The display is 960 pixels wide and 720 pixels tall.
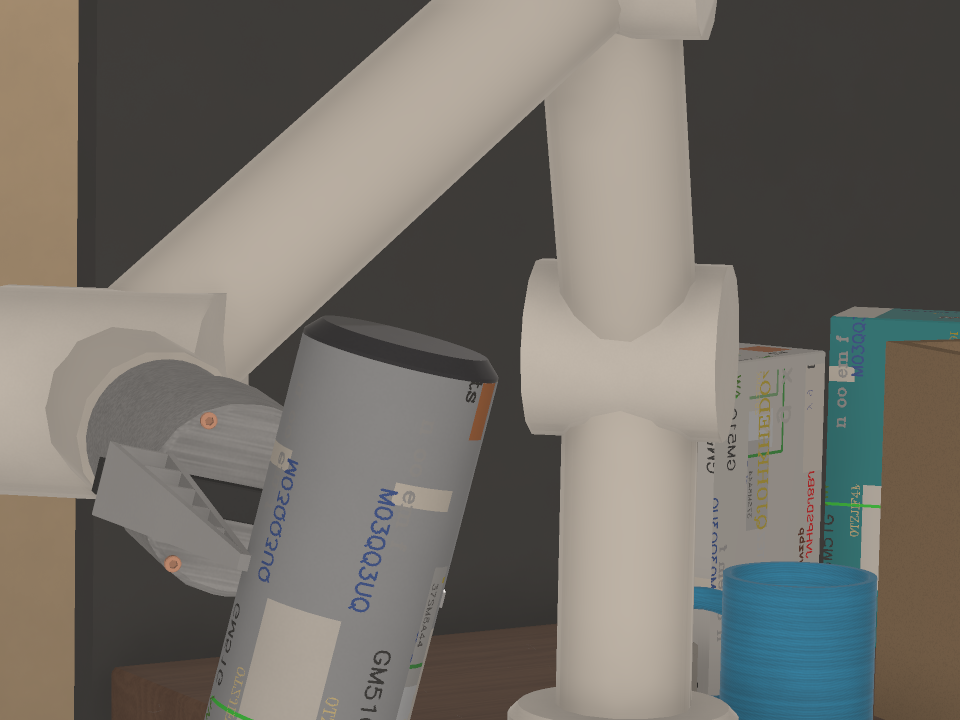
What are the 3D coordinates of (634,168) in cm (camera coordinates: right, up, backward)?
(5.8, 7.2, -127.9)

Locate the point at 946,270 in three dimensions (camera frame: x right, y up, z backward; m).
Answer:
(0.255, 0.049, -1.851)

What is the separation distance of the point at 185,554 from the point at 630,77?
13.75 inches

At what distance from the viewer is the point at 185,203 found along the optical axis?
5.246 ft

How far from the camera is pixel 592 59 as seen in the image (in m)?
1.254

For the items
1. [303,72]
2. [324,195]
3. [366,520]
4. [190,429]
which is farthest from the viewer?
[303,72]

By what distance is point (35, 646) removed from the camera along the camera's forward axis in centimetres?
402.5

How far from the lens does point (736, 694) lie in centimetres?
141.6

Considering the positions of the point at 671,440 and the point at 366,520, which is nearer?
the point at 366,520

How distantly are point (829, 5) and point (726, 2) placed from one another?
67 millimetres

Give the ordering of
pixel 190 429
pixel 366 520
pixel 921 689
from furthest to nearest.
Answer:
pixel 921 689 → pixel 190 429 → pixel 366 520

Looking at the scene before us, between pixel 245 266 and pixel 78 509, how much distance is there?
0.488 meters

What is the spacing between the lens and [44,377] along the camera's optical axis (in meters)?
1.108

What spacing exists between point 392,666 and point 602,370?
456 mm

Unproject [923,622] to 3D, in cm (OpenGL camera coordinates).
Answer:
(19.5, -11.6, -148.8)

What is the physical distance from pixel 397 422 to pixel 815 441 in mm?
728

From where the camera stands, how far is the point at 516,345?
1.706 metres

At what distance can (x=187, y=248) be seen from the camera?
1.142m

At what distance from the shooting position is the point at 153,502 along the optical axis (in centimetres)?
93.3

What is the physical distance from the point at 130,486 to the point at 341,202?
237 mm

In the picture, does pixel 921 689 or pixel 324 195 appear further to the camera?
pixel 921 689

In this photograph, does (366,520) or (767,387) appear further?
(767,387)

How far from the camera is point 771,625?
140.2 centimetres
